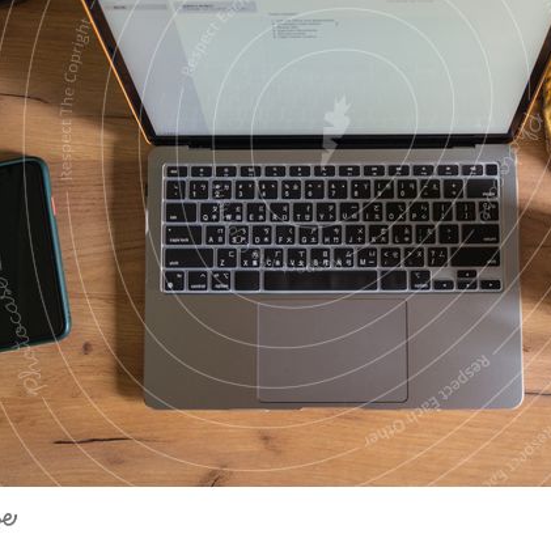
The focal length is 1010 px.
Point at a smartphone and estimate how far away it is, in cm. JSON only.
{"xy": [11, 255], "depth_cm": 78.0}
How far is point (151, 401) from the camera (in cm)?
76.9
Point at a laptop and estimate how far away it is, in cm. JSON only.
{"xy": [331, 179], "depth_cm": 77.9}
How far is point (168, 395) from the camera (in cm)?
77.1
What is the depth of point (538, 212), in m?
0.784
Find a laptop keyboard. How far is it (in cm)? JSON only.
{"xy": [330, 227], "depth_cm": 77.4}
